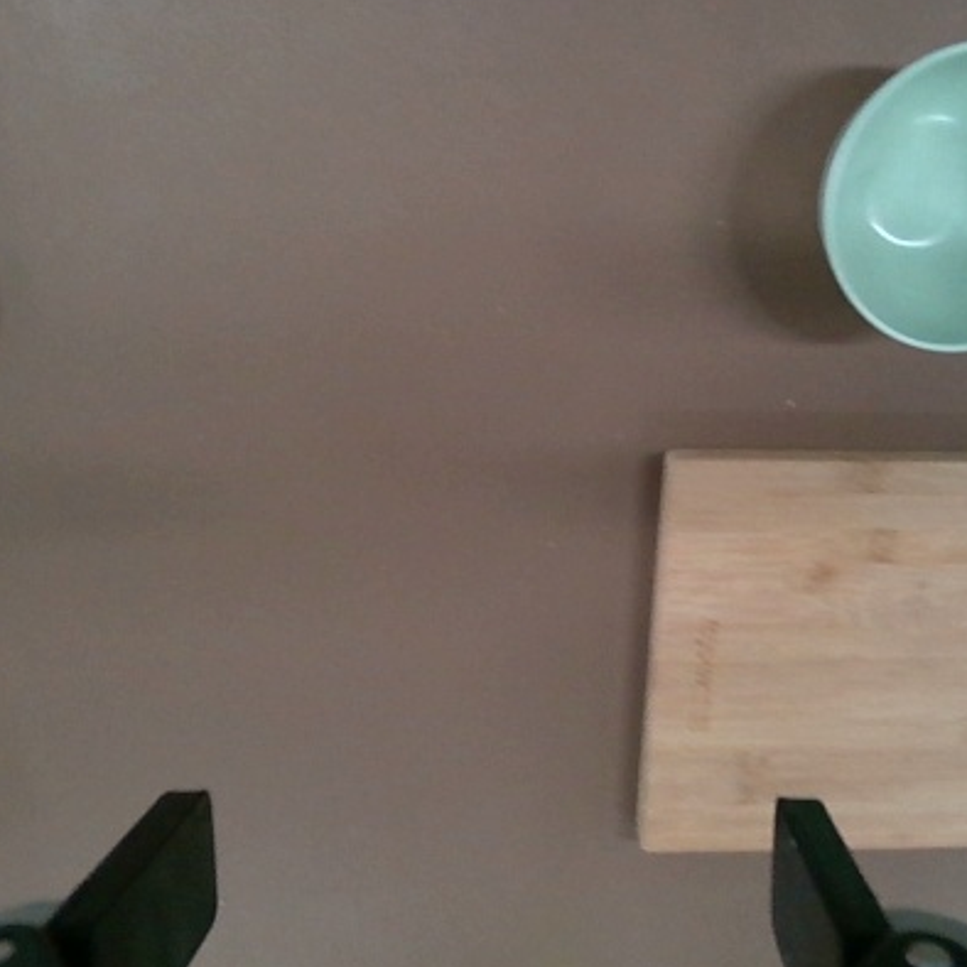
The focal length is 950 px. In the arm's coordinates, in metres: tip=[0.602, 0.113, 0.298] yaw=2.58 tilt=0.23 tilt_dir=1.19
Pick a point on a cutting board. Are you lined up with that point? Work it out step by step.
Cutting board: at (857, 654)
Going straight down, the gripper lands at: (508, 386)
Gap right in the image: about 0.178 m
Gap up in the image: about -0.144 m
Image right, in the arm's axes = (cos(yaw), sin(yaw)) = (cos(2.58), sin(2.58)) = (-0.846, 0.533)
Image up, in the arm's axes = (-sin(yaw), cos(yaw)) = (-0.533, -0.846)
Move = gap right * image right + gap up * image up = 0.178 * (-0.846, 0.533) + (-0.144) * (-0.533, -0.846) = (-0.074, 0.217) m
New position = tip + move = (0.602, 0.113) + (-0.074, 0.217) = (0.528, 0.330) m
Distance to move = sqrt((-0.074)^2 + 0.217^2) = 0.229 m
Lined up (within 0.02 m)? 0.229 >= 0.02, so no
